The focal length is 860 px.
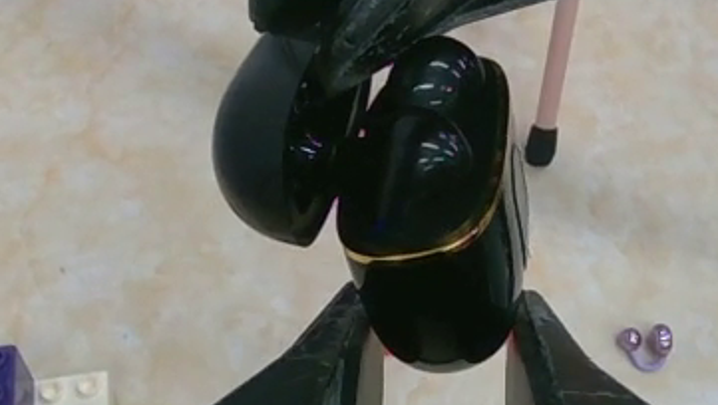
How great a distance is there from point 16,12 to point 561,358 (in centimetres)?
57.5

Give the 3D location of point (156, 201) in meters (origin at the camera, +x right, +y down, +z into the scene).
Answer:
(-0.118, -0.001, 0.519)

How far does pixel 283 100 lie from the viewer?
112mm

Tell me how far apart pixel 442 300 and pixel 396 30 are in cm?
4.1

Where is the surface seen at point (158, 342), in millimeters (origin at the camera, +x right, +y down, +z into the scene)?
(-105, 74, 466)

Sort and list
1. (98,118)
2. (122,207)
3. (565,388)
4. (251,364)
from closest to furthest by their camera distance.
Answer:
1. (565,388)
2. (251,364)
3. (122,207)
4. (98,118)

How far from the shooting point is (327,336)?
11.7 centimetres

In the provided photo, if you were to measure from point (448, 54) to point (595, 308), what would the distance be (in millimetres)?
404

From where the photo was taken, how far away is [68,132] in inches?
21.43

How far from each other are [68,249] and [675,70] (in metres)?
0.436

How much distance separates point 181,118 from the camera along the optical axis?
1.829 ft

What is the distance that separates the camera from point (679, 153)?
1.889ft

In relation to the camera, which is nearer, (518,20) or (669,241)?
(669,241)

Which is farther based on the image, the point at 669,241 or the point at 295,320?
the point at 669,241

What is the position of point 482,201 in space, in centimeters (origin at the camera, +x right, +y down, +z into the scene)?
(1.7, 0.0, 11.7)

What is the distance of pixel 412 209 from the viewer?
0.116 metres

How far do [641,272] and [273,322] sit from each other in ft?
0.735

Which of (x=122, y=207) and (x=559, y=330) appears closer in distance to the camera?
(x=559, y=330)

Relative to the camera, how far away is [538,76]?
23.90 inches

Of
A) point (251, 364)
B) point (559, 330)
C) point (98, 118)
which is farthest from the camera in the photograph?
point (98, 118)

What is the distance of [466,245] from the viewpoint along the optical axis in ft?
0.381

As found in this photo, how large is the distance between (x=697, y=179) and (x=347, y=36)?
49.4cm

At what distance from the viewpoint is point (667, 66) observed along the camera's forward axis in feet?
2.051
